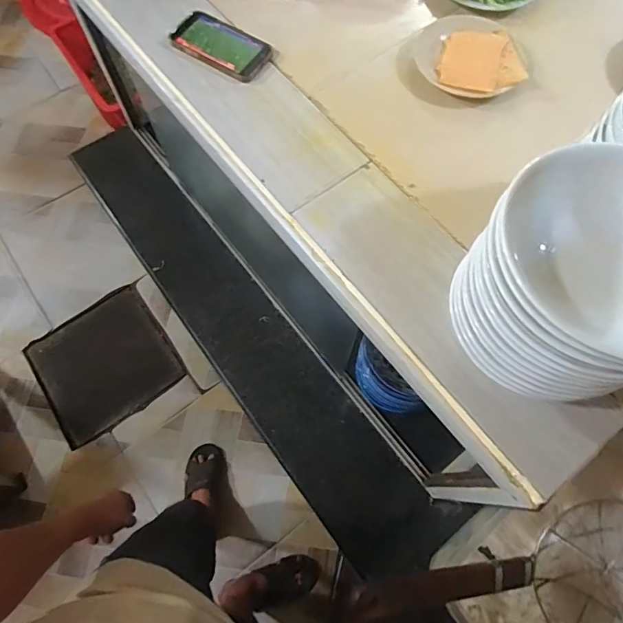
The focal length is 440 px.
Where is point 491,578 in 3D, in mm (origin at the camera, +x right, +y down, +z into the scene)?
(222, 329, 547)

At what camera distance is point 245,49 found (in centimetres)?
71.1

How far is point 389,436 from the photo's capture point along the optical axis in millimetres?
880

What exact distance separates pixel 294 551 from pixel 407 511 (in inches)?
21.44

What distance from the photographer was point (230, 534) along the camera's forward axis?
128.1 centimetres

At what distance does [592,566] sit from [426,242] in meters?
0.518

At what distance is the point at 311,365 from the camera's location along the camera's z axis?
92.8cm

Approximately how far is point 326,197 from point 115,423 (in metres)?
1.160

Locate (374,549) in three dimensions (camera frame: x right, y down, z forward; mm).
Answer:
(118, 445, 831)

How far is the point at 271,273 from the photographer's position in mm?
988

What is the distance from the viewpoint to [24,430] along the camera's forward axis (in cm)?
139.6

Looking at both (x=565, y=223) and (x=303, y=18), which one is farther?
(x=303, y=18)

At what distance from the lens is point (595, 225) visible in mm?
397

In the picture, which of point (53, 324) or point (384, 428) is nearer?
point (384, 428)

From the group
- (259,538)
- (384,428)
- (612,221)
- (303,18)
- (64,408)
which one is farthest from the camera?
(64,408)

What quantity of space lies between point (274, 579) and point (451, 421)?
3.078ft

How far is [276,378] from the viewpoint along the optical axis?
943 mm

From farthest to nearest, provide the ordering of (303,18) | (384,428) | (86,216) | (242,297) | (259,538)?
(86,216)
(259,538)
(242,297)
(384,428)
(303,18)

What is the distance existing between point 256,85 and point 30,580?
2.380 ft

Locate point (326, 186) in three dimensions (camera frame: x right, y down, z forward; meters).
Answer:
(0.021, -0.178, 0.630)

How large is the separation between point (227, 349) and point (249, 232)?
269mm

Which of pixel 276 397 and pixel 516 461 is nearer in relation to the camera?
pixel 516 461

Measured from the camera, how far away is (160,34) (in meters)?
0.712
